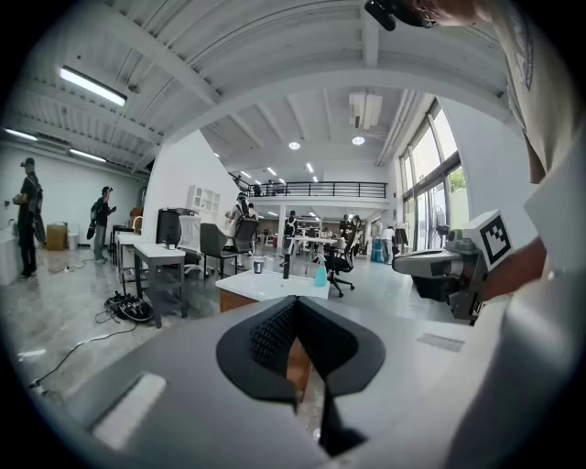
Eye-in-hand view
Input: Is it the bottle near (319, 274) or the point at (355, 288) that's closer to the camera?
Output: bottle near (319, 274)
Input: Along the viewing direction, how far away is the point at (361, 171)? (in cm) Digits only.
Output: 629.9
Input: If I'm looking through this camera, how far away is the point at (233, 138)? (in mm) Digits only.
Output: 6220
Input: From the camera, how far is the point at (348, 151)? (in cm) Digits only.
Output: 622.8
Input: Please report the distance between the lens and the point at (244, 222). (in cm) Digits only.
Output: 205.3
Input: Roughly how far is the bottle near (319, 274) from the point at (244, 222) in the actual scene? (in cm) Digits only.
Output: 157.8
